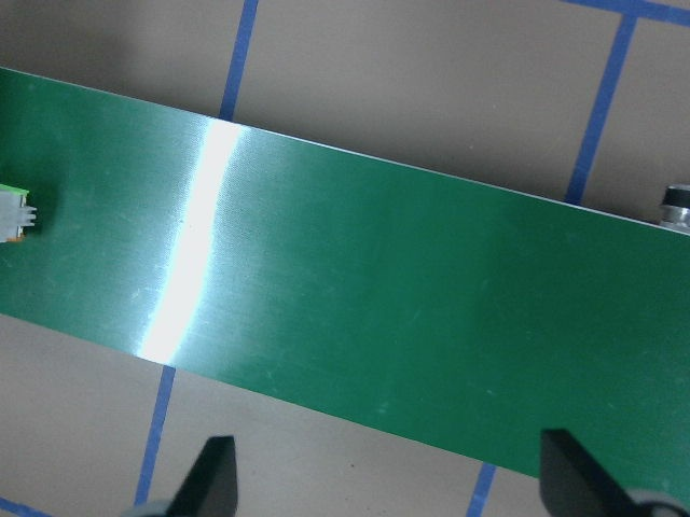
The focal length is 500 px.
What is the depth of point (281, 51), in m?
0.341
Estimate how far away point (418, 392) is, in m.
0.282
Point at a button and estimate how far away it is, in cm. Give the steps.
Position in the image: (16, 217)
Edge pixels: (18, 189), (18, 238)
Apparent size = 238 - 189 = 49 px
Physical size ≈ 2.9 cm
Depth = focal length * physical size / apparent size = 500 * 2.9 / 49 = 29.6 cm
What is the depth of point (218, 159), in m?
0.285
